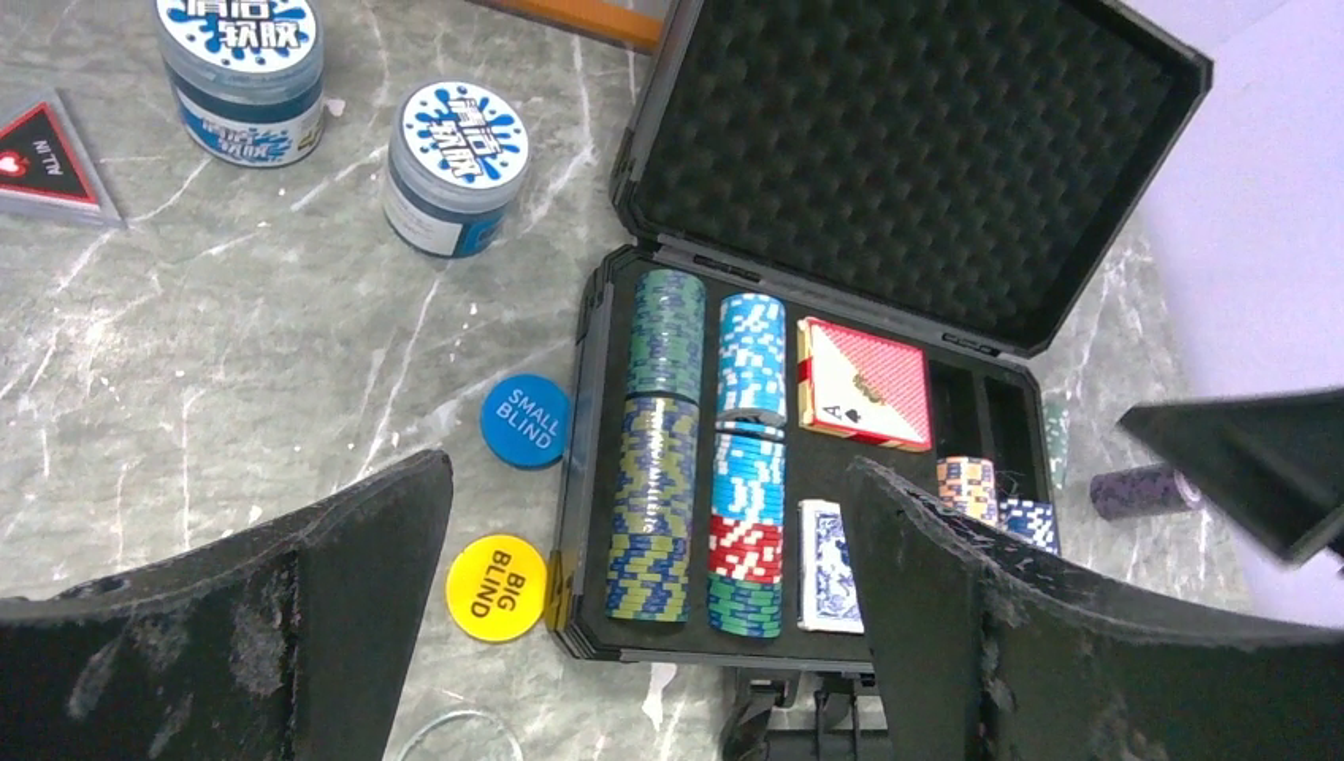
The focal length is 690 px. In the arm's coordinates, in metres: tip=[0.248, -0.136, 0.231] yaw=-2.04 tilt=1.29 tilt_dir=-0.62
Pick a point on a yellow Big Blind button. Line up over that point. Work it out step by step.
Yellow Big Blind button: pixel (496, 574)
Where the gripper would land: (449, 562)
Error right in the image ≈ 0.022 m
Error up in the image ≈ -0.006 m
Image right, in the arm's axes = (cos(yaw), sin(yaw)) = (cos(-2.04), sin(-2.04)) = (-0.452, -0.892)
Image up, in the arm's axes = (-sin(yaw), cos(yaw)) = (0.892, -0.452)
Move = error right × image right + error up × image up = 0.022 × (-0.452, -0.892) + (-0.006) × (0.892, -0.452) = (-0.015, -0.017) m
Goal = tip + move = (0.248, -0.136) + (-0.015, -0.017) = (0.233, -0.153) m
Length of the move = √((-0.015)² + (-0.017)²) = 0.023 m
Lined up before moving (within 0.02 m)? 0.023 ≥ 0.02, so no
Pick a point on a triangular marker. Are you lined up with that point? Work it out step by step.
Triangular marker: pixel (53, 189)
Where the gripper would land: (449, 562)
Error right in the image ≈ -0.189 m
Error up in the image ≈ 0.147 m
Image right, in the arm's axes = (cos(yaw), sin(yaw)) = (cos(-2.04), sin(-2.04)) = (-0.452, -0.892)
Image up, in the arm's axes = (-sin(yaw), cos(yaw)) = (0.892, -0.452)
Move = error right × image right + error up × image up = -0.189 × (-0.452, -0.892) + 0.147 × (0.892, -0.452) = (0.217, 0.102) m
Goal = tip + move = (0.248, -0.136) + (0.217, 0.102) = (0.465, -0.034) m
Length of the move = √(0.217² + 0.102²) = 0.240 m
Lined up (within 0.02 m)? 0.240 ≥ 0.02, so no
